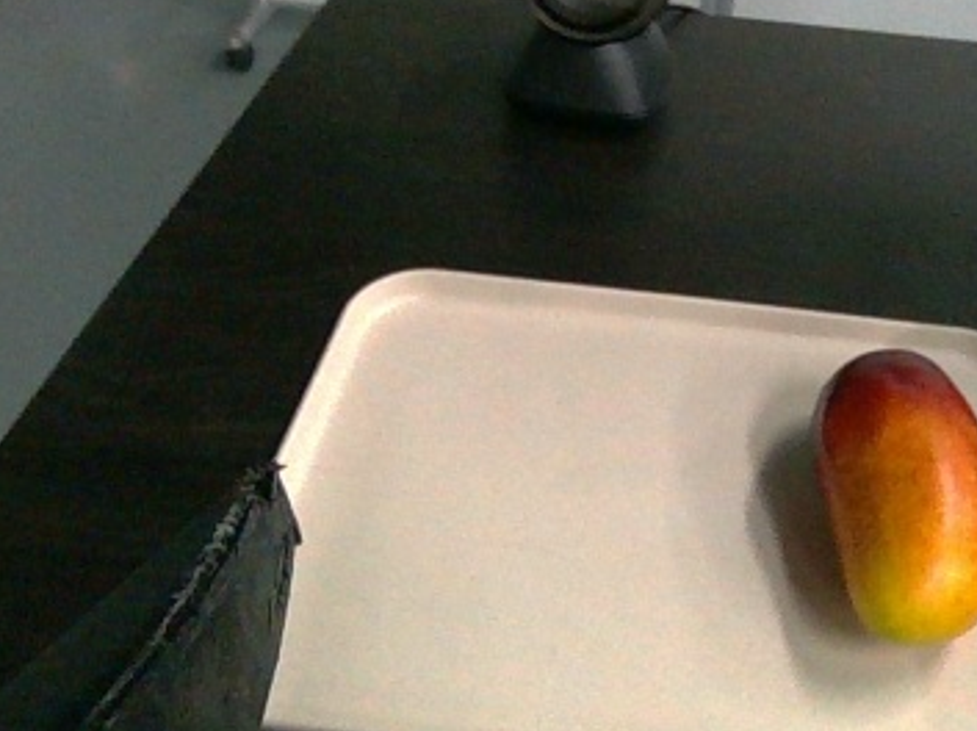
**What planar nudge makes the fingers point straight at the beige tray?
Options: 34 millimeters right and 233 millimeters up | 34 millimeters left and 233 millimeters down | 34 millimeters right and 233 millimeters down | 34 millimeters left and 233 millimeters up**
34 millimeters left and 233 millimeters down

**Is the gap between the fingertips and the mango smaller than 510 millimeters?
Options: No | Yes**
Yes

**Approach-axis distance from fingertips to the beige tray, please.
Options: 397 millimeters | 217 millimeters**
217 millimeters

